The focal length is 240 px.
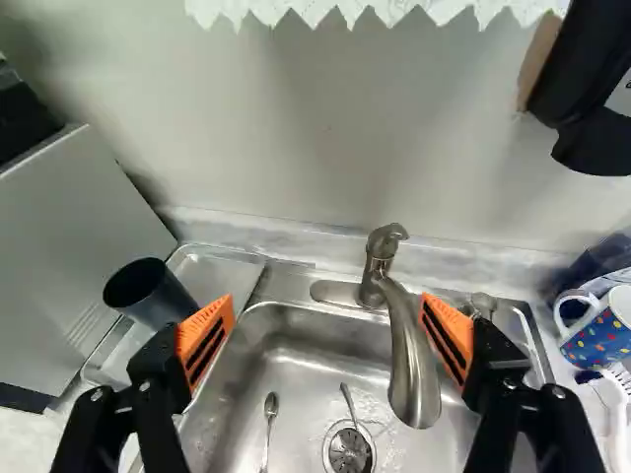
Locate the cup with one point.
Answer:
[148,297]

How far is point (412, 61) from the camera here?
0.277 m

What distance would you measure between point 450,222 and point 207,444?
0.602 metres

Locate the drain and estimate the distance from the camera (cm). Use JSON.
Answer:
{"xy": [349, 450], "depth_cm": 49.4}

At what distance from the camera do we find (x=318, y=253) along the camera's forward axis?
54.7cm

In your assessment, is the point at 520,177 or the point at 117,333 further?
the point at 117,333

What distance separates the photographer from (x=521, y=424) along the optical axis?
0.344 feet

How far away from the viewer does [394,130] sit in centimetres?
33.9

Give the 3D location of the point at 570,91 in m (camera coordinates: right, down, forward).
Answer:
(0.240, -0.151, 0.220)

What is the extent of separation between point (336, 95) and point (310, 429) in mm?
648

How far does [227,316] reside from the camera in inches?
6.83

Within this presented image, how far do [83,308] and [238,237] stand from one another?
29.6 centimetres

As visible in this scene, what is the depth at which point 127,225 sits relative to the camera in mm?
447

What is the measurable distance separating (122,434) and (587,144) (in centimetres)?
40.8

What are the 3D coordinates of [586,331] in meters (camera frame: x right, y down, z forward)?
(0.405, 0.134, 0.352)

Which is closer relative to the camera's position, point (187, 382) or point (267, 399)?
point (187, 382)

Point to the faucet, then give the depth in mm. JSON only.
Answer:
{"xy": [410, 360], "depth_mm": 228}

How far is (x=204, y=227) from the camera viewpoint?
56.9 centimetres

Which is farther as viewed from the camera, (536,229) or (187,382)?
(536,229)

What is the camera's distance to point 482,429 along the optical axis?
0.286 feet
